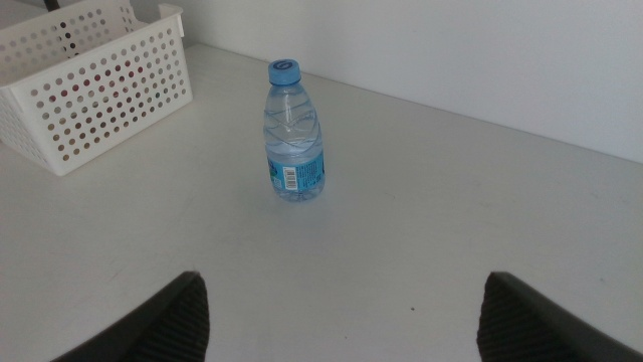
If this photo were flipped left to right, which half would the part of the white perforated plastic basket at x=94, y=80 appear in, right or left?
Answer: Right.
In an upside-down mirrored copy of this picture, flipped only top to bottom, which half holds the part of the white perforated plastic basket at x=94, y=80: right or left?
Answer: Left.
